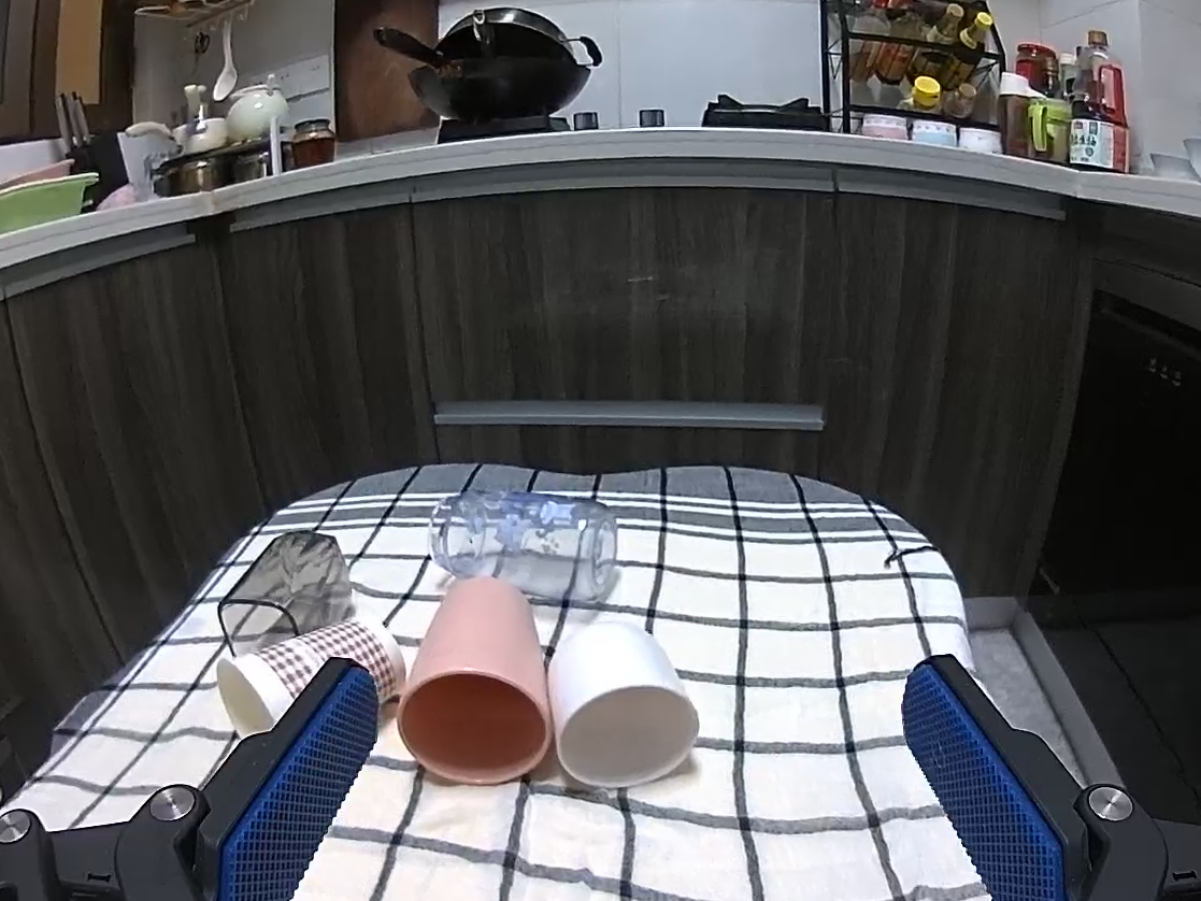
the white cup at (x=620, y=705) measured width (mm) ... 60
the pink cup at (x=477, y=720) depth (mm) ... 318
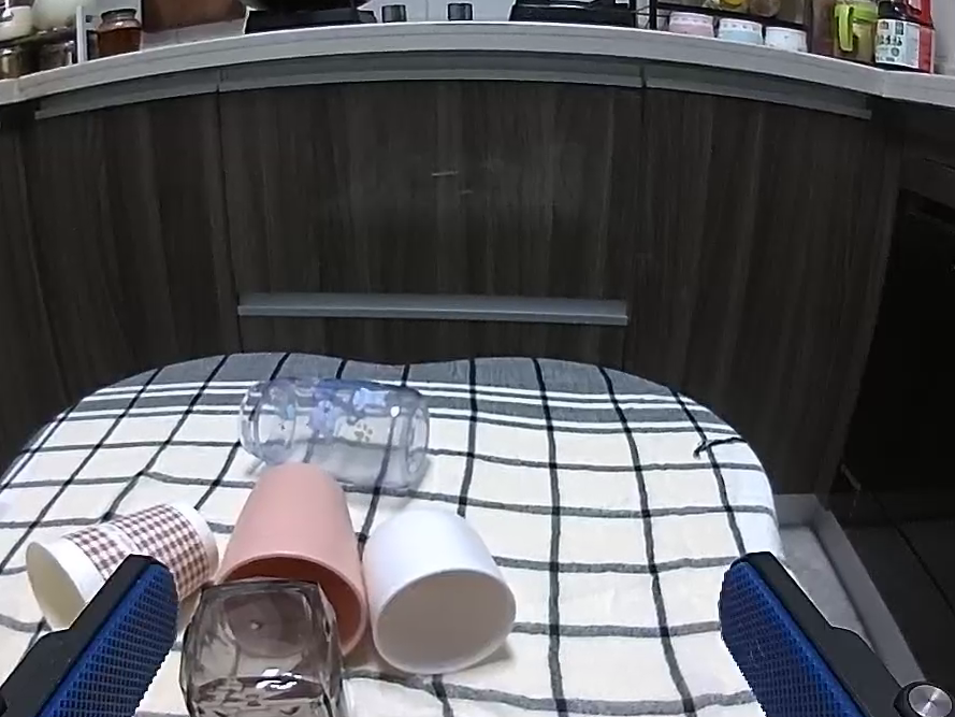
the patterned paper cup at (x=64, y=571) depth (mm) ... 262
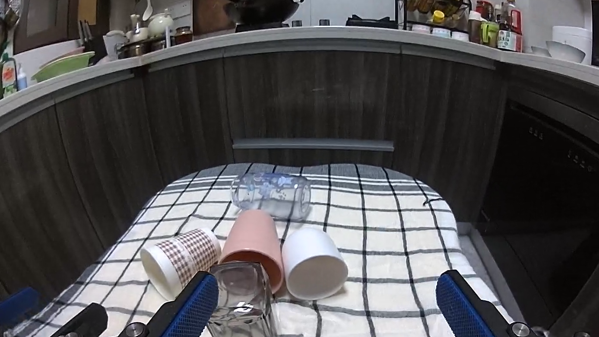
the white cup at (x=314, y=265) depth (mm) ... 265
